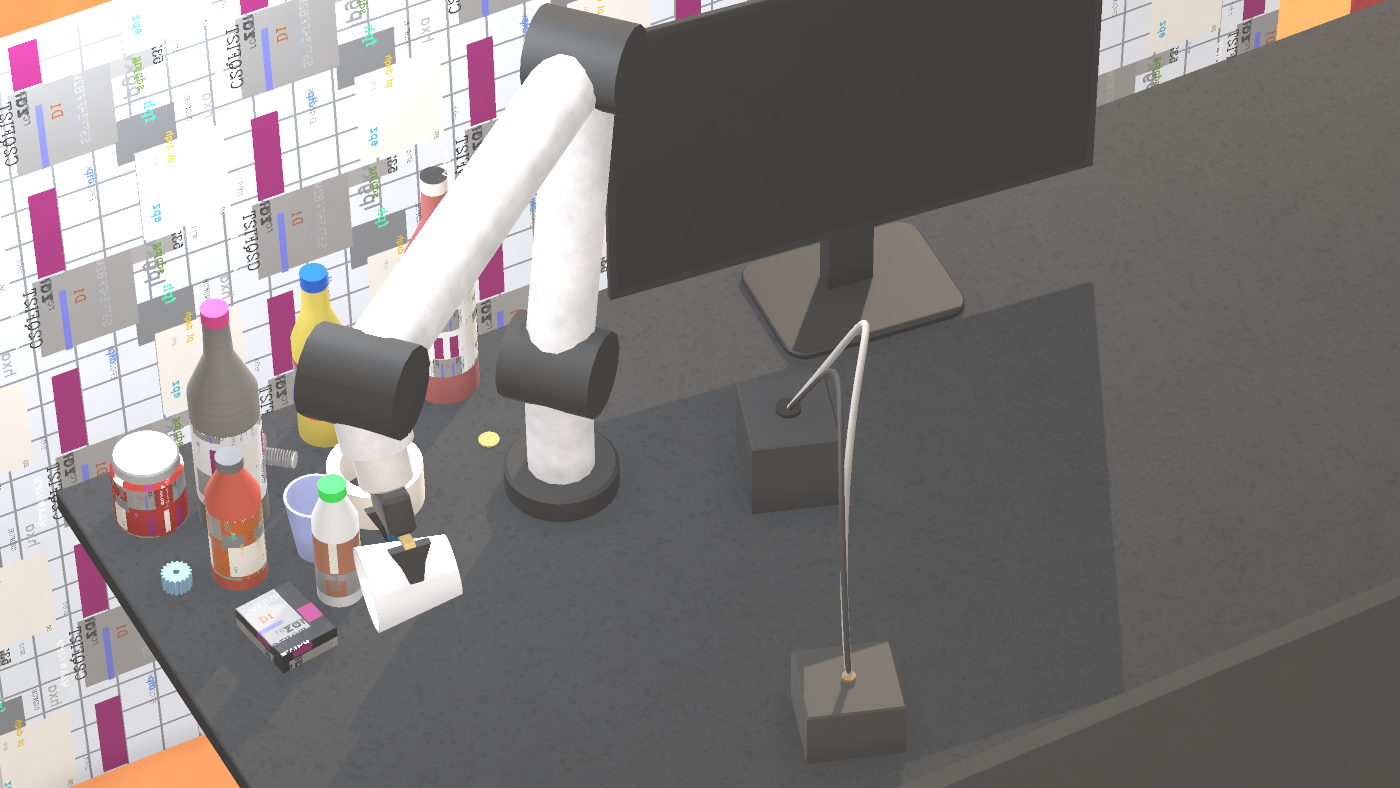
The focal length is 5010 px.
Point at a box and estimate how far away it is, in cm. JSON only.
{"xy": [286, 626], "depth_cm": 527.1}
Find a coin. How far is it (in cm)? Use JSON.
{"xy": [488, 439], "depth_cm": 551.4}
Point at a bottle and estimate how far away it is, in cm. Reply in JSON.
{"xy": [335, 543], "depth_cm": 526.4}
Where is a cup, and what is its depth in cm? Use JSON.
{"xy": [395, 587], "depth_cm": 497.3}
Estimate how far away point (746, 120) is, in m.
5.443
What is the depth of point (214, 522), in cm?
528.9
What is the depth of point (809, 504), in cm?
542.7
